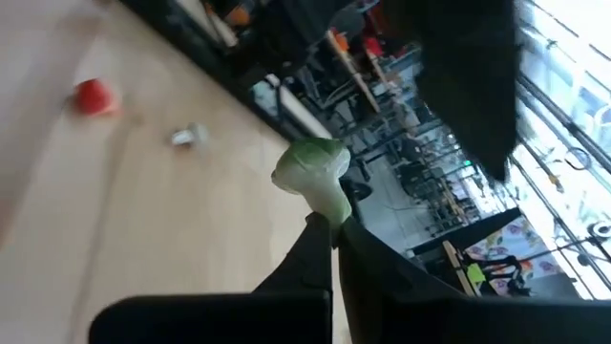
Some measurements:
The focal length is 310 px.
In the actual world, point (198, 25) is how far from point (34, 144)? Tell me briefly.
It's about 28.6 centimeters.
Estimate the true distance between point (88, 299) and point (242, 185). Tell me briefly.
About 21.1 centimeters, straight-line.
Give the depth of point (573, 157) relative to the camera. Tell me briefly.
Estimated at 354.0 centimeters.
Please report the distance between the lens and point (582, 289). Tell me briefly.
Looks like 328.9 centimeters.
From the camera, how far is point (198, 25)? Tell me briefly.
About 41.8 centimeters from the camera.
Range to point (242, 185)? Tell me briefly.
Roughly 38.0 centimeters from the viewpoint.
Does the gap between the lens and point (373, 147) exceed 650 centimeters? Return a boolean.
false
